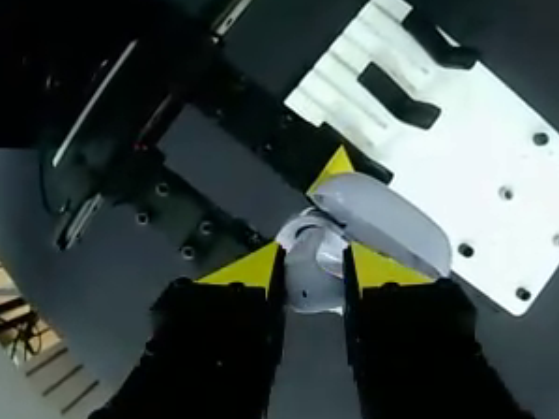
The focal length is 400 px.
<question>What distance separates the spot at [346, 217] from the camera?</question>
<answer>11.6 centimetres.</answer>
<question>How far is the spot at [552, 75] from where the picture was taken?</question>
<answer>Looks like 29.3 centimetres.</answer>
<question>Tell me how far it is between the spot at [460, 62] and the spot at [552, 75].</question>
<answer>Approximately 11.7 centimetres.</answer>
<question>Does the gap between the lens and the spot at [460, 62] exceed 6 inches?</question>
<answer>yep</answer>
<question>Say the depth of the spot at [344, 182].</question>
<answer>The depth is 11.4 centimetres.</answer>
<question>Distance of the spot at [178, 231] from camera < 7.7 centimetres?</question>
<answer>nope</answer>
